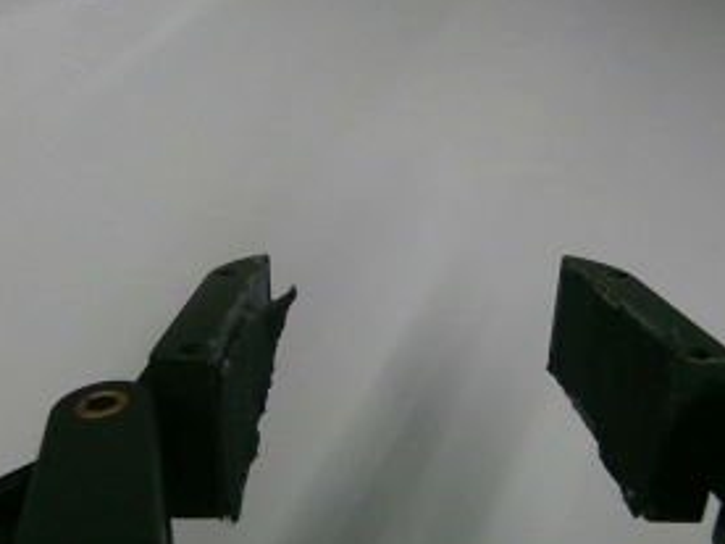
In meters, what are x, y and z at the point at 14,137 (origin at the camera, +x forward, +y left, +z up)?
(0.214, 0.131, 0.051)

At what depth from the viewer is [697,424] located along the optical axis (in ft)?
0.235

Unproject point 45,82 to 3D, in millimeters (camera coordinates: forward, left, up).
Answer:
(228, 127, 76)

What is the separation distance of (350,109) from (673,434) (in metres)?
0.179

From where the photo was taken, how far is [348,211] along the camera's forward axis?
19.9 centimetres

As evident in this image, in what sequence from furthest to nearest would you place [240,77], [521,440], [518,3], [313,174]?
[518,3], [240,77], [313,174], [521,440]

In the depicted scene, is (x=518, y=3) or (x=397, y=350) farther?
(x=518, y=3)

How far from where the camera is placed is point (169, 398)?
7.0 centimetres

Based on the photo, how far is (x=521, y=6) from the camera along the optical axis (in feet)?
0.840

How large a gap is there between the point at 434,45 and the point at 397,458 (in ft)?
0.563

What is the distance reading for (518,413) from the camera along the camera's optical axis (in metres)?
0.165

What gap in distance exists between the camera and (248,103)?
224 millimetres

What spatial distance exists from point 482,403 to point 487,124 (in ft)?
0.363

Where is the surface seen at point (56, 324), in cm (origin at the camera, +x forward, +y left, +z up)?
(17.6, 9.5, -1.6)

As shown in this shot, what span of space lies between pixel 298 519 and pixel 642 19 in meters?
0.251

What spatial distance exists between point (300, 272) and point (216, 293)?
0.336ft

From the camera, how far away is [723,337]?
0.177 metres

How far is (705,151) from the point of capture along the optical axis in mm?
216

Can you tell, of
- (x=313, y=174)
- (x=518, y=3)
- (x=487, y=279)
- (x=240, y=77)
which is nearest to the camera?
(x=487, y=279)

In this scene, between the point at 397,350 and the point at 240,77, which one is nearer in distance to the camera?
the point at 397,350

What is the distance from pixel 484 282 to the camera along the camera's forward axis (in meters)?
0.186

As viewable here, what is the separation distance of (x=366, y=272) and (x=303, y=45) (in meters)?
0.113

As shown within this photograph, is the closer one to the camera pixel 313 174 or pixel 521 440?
pixel 521 440
